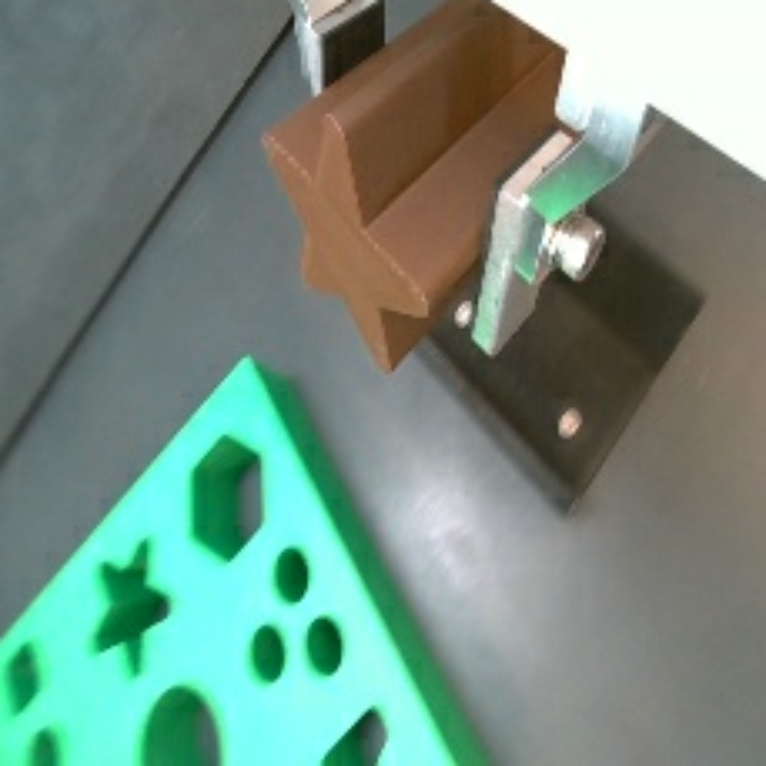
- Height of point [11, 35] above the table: 10.1 cm
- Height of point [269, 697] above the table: 5.0 cm
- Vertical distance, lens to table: 31.0 cm
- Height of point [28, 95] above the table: 8.3 cm
